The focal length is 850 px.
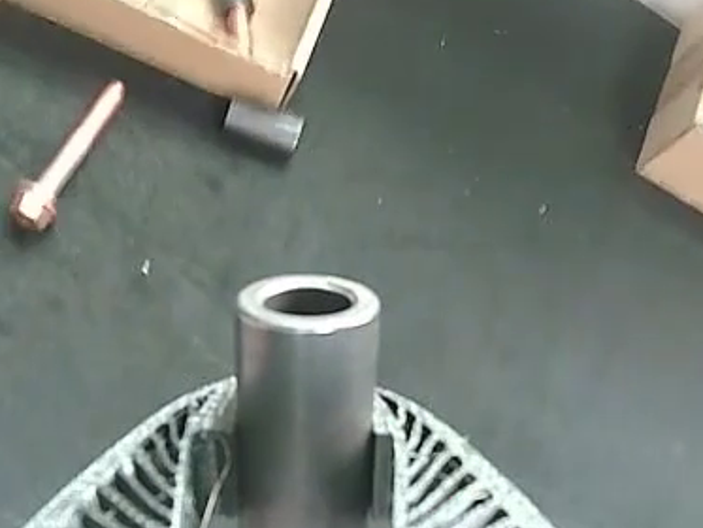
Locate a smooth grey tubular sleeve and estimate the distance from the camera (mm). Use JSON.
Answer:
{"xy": [306, 412], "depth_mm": 117}

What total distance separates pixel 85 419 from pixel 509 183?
0.778ft

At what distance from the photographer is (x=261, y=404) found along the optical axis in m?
0.118

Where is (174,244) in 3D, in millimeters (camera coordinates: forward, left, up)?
(370, 77, 9)

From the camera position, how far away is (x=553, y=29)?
488 millimetres

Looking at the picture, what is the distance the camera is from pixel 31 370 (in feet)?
1.090

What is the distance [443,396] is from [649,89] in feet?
0.769

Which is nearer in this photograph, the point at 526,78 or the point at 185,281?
the point at 185,281

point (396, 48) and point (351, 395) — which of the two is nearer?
point (351, 395)

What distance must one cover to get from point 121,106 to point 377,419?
294mm

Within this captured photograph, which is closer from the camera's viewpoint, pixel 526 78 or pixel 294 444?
pixel 294 444

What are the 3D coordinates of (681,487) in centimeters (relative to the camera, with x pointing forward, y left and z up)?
(40.3, -15.7, -10.6)

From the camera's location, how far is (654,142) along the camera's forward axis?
0.462 meters

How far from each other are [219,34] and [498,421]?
22.6 cm

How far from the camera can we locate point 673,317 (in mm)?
439

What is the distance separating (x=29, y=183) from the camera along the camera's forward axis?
1.163 ft

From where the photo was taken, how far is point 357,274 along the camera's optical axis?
15.42 inches

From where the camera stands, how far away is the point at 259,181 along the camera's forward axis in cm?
39.4
